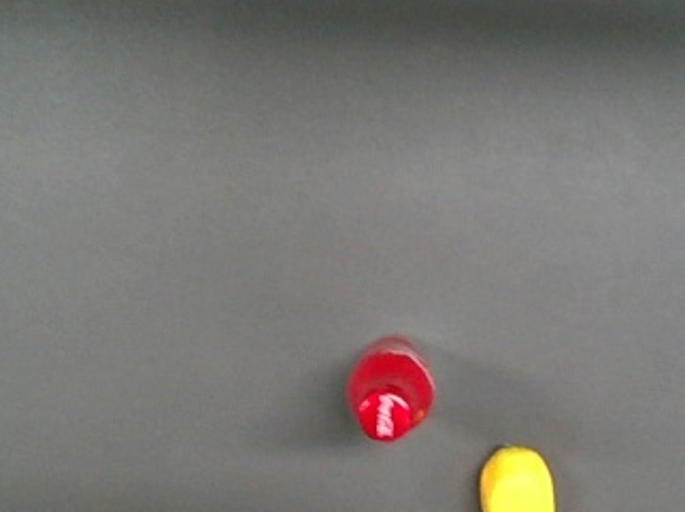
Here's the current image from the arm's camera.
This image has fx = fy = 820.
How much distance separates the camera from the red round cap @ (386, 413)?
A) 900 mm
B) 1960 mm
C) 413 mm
C
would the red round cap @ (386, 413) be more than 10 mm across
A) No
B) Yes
B
